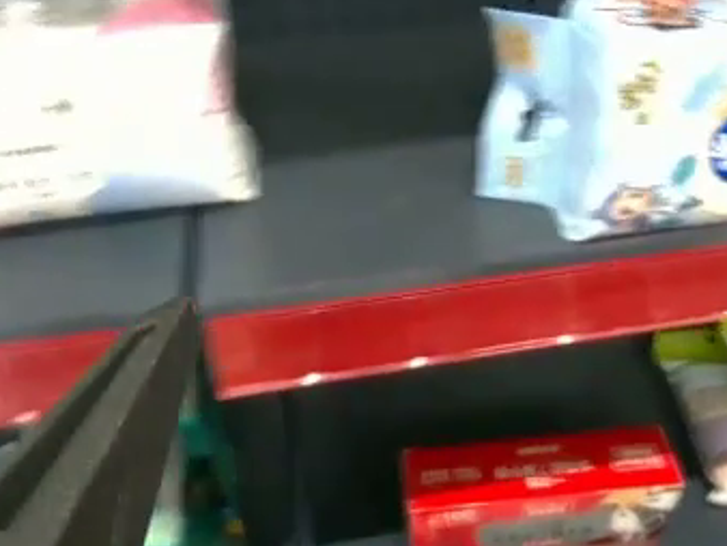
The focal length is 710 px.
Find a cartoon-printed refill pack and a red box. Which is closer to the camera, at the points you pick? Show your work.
Cartoon-printed refill pack: pixel (708, 102), depth: about 31.7 cm
Red box: pixel (551, 499), depth: about 59.5 cm
Comparison: 31.7 < 59.5
Closer: cartoon-printed refill pack
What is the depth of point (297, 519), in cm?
69.3
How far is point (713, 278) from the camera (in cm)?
36.8
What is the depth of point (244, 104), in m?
0.474
